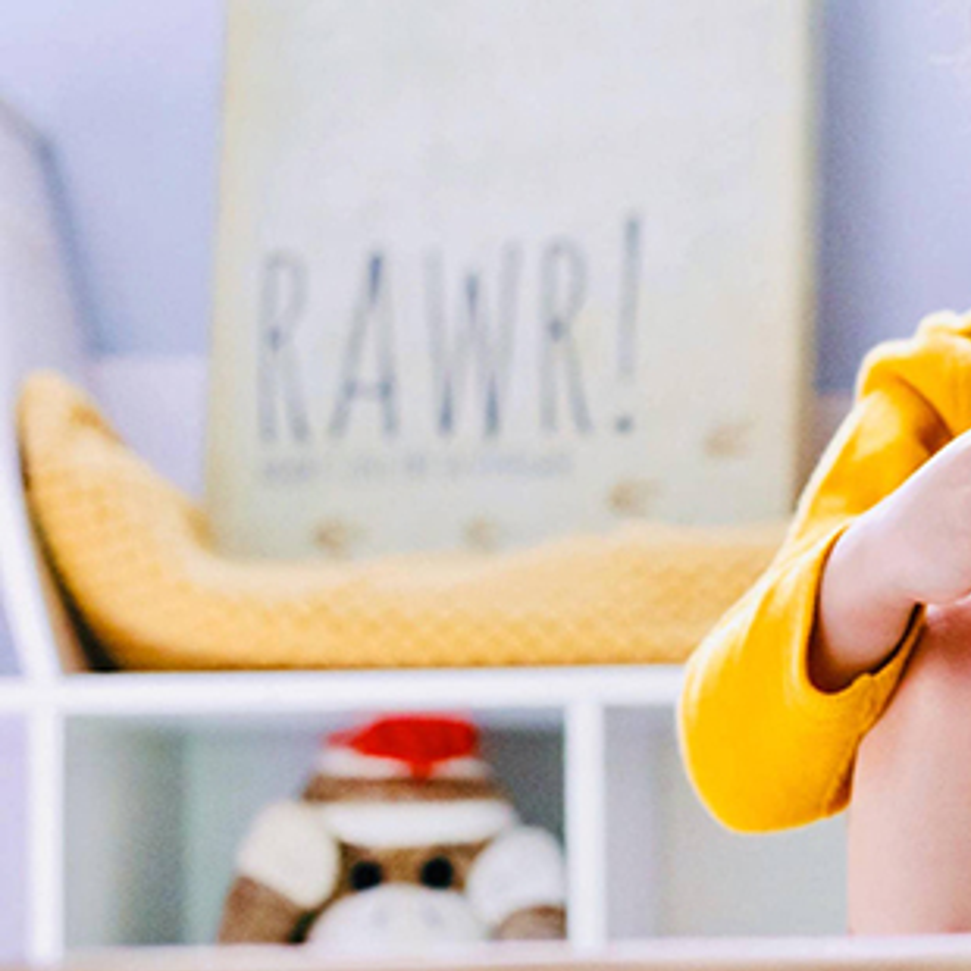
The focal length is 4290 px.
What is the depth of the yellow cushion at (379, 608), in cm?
174.6
